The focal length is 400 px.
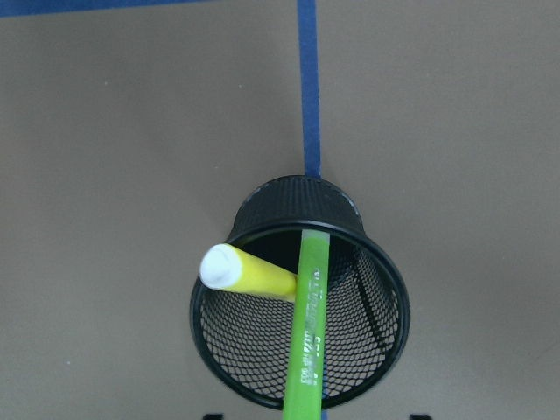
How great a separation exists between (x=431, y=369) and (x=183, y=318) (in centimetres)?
17.6

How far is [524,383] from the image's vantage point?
11.09 inches

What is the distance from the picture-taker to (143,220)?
0.842ft

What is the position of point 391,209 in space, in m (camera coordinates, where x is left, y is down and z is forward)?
(-0.069, 0.001, 0.249)

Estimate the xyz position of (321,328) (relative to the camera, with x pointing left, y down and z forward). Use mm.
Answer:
(-17, 49, 164)

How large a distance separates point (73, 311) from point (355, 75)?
24.1 cm

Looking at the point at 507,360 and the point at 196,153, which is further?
the point at 507,360

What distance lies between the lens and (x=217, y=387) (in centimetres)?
29.1

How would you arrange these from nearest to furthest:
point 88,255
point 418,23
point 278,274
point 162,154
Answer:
point 278,274
point 418,23
point 162,154
point 88,255

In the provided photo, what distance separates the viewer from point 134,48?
0.227 m

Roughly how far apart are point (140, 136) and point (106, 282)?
0.103m

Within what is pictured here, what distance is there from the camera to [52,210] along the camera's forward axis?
0.257 meters

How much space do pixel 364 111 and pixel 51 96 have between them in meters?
0.183

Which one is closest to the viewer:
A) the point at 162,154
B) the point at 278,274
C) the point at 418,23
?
the point at 278,274

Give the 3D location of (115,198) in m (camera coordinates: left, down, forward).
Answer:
(0.103, -0.007, 0.253)

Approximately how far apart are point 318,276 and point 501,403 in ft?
0.692

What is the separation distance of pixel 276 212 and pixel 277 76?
0.093 m

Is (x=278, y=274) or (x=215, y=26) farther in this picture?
(x=215, y=26)

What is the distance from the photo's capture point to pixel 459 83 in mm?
227

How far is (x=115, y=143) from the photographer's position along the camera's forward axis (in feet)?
0.797

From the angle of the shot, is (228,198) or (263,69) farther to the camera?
(228,198)

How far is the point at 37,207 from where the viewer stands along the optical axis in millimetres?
257

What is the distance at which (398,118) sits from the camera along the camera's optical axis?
233 mm
